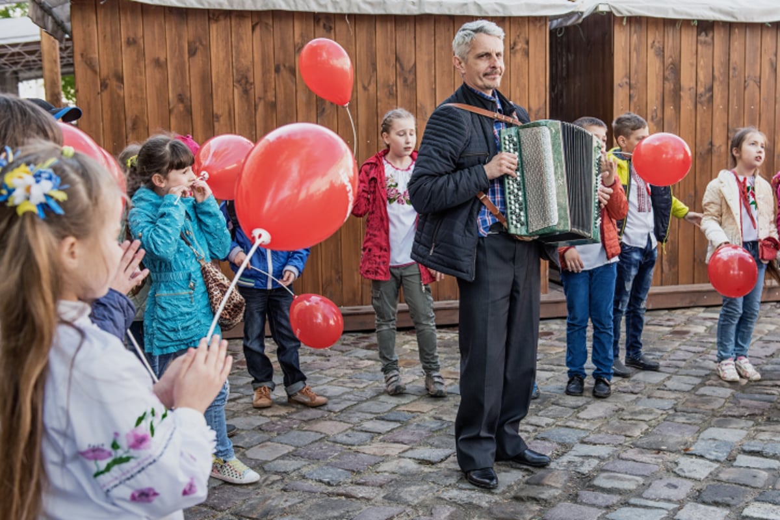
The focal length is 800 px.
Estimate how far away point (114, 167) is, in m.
2.961
